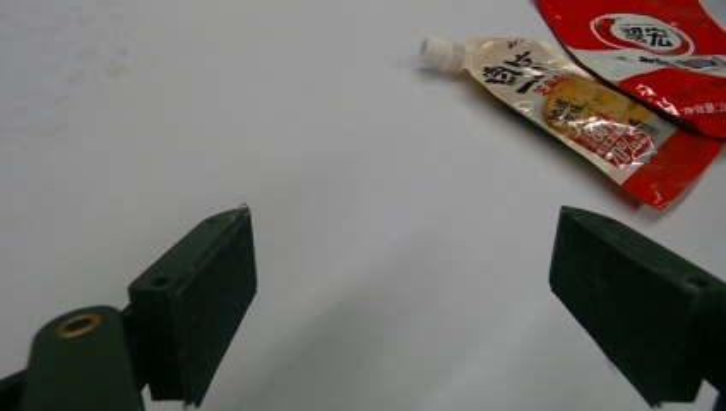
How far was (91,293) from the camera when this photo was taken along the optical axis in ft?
0.47

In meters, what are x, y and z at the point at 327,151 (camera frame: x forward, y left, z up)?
(0.199, 0.019, 0.029)

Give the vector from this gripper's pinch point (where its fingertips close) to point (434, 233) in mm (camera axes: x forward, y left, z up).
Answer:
(58, -23, -5)

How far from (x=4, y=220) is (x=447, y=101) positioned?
0.23 metres

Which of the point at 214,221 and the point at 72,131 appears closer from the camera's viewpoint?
the point at 214,221

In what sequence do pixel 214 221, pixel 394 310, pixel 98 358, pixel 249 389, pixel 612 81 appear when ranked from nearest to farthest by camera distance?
pixel 98 358
pixel 214 221
pixel 249 389
pixel 394 310
pixel 612 81

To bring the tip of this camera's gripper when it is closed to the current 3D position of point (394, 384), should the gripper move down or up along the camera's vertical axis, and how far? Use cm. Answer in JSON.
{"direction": "down", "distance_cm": 5.6}

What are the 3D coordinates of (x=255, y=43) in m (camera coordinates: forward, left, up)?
(0.257, 0.075, 0.113)

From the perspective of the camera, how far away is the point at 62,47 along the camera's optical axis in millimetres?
238

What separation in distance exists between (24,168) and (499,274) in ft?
0.74

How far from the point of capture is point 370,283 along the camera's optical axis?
0.15 m

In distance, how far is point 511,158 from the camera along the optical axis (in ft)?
0.68

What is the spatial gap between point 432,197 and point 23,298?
17.3 centimetres

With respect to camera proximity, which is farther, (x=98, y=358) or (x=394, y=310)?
(x=394, y=310)

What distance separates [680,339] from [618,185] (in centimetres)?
16.4

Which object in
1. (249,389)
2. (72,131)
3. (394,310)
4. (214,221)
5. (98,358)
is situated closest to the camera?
(98,358)

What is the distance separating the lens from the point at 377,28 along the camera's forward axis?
0.28 m

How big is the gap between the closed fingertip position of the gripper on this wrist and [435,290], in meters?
0.05

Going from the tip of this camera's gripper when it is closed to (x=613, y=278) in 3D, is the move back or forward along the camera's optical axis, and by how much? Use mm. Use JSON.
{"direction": "back", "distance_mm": 37}

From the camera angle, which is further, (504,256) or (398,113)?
(398,113)

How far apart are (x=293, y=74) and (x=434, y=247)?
14.7 centimetres

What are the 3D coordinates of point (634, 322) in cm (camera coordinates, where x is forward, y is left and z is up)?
(7.2, -5.3, -2.3)

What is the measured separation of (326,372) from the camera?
132mm

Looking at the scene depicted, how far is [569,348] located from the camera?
0.471 feet

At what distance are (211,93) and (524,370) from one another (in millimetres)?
215

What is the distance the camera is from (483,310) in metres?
0.15

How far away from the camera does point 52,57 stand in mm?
230
